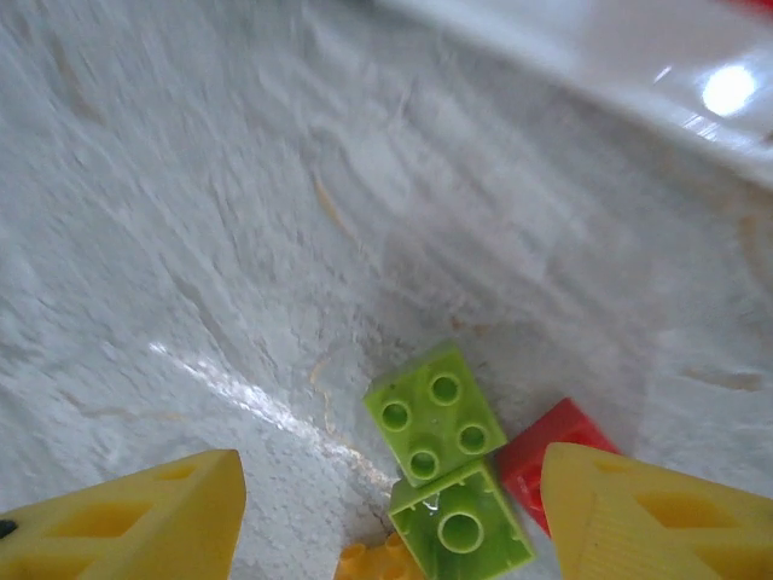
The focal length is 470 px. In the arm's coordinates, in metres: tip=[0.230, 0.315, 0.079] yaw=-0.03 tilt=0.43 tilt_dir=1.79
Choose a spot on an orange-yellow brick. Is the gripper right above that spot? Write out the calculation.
Orange-yellow brick: at (377, 563)
Spot straight below the gripper: (408, 411)
Gap right in the image ≈ -0.011 m
Gap up in the image ≈ -0.051 m
Image right, in the arm's axes = (cos(yaw), sin(yaw)) = (cos(-0.03), sin(-0.03)) = (1.000, -0.030)
Image up, in the arm's axes = (-sin(yaw), cos(yaw)) = (0.030, 1.000)
Move = gap right × image right + gap up × image up = -0.011 × (1.000, -0.030) + (-0.051) × (0.030, 1.000) = (-0.013, -0.051) m
Target = tip + move = (0.230, 0.315) + (-0.013, -0.051) = (0.217, 0.264) m
Length of the move = √((-0.013)² + (-0.051)²) = 0.053 m
Lined up (within 0.02 m)? 0.053 ≥ 0.02, so no
